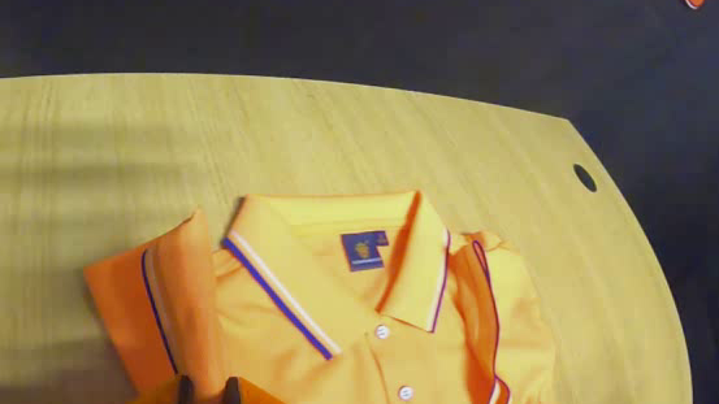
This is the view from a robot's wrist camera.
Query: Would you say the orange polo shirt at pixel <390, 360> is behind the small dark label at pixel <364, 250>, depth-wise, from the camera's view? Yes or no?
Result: No.
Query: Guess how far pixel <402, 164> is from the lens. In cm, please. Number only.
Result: 36.9
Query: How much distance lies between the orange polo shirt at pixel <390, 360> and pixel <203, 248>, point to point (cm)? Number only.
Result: 15.1
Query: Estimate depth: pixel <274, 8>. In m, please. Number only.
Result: 0.288
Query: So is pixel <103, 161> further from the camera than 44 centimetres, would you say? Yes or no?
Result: No.
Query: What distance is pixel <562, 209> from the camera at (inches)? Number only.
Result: 18.9
